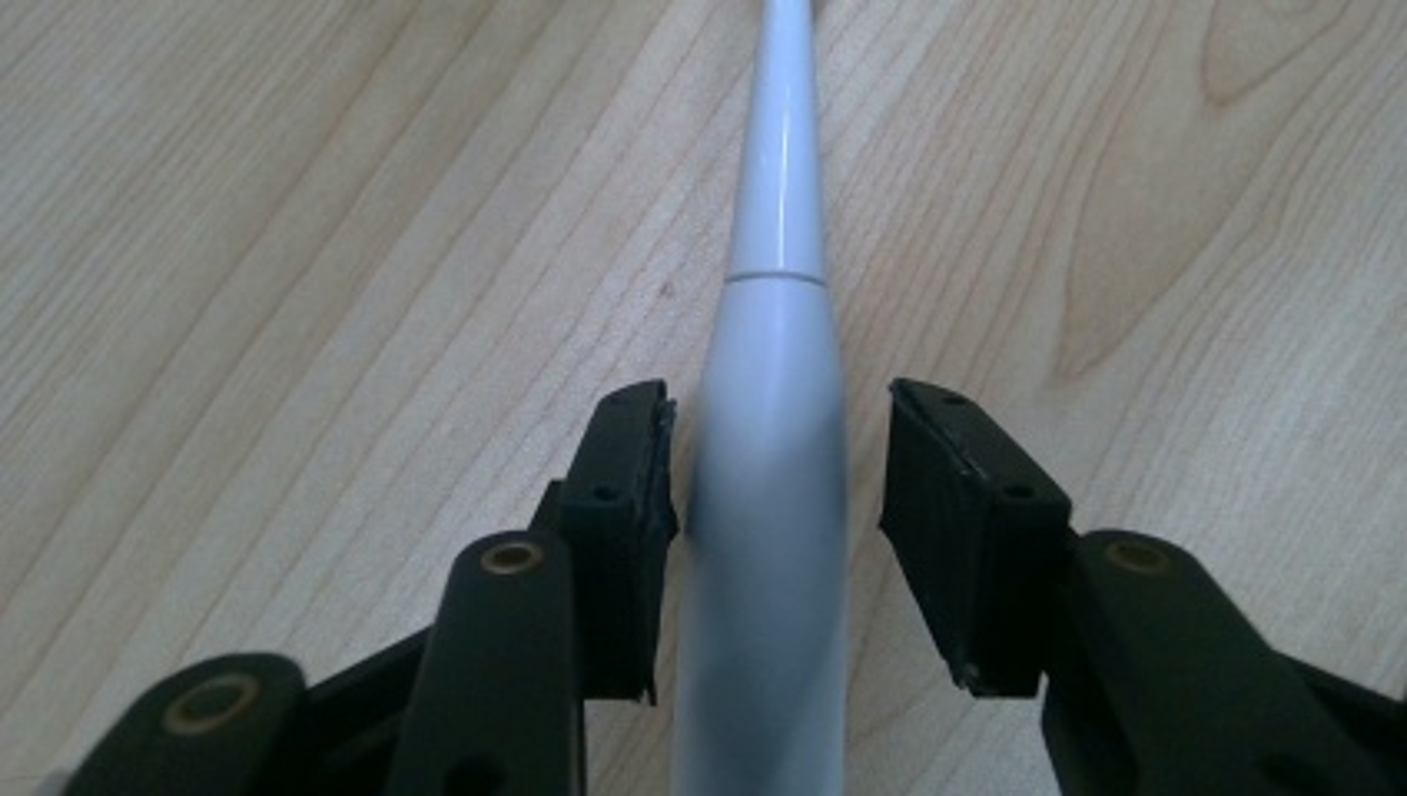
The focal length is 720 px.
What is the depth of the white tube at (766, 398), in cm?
9.3
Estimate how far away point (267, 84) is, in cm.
12.8
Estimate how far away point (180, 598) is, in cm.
12.2
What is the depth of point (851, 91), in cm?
12.7
